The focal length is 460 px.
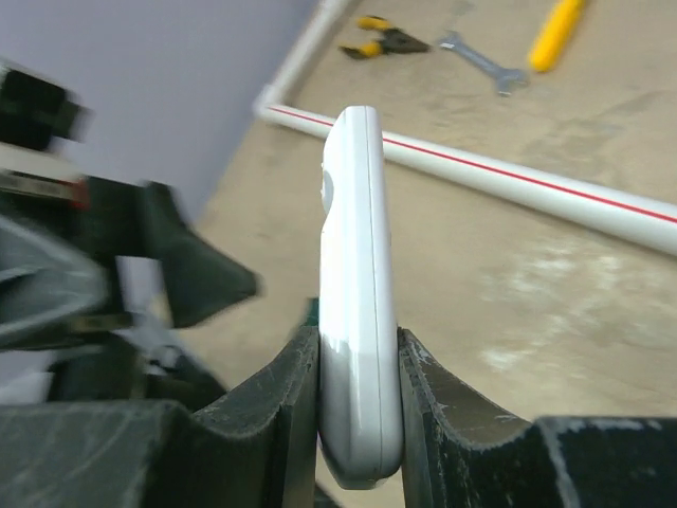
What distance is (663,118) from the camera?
0.892 feet

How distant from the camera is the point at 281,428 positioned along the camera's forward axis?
2.75 inches

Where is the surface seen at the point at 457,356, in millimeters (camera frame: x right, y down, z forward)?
(81, 69, 305)

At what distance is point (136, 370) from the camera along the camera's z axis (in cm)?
42.2

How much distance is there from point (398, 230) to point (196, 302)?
188mm

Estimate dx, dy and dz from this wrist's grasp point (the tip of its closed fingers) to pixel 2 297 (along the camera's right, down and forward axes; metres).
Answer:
(-0.142, -0.010, 0.044)

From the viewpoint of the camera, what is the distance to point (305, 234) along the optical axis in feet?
1.609

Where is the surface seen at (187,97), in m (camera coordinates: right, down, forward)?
(-0.223, -0.232, 0.697)

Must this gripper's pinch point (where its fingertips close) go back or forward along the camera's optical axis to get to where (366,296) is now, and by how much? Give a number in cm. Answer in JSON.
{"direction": "back", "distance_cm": 2.3}

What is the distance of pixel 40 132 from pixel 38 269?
0.121 meters

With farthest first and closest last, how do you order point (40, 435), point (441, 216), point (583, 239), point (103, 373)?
1. point (103, 373)
2. point (441, 216)
3. point (583, 239)
4. point (40, 435)

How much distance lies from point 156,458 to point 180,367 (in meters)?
0.541

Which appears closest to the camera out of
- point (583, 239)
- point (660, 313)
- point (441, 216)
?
point (660, 313)

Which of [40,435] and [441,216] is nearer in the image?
[40,435]

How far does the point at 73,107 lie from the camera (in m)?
0.277

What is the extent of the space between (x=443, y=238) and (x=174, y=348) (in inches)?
14.80

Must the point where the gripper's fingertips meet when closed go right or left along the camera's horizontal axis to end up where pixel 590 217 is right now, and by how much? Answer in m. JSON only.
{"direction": "right", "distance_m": 0.142}

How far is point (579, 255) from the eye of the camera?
0.898 ft

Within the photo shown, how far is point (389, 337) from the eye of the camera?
0.121 metres

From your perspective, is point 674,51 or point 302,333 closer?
point 302,333

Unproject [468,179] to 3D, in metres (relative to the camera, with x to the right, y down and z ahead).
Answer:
(0.098, -0.056, 0.340)

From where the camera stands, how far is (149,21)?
64.9 centimetres

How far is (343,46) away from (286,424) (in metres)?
0.621

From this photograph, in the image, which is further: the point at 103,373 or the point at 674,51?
the point at 103,373

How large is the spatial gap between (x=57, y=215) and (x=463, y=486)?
253 millimetres

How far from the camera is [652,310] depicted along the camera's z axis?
234mm

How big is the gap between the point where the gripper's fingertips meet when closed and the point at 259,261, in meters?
0.398
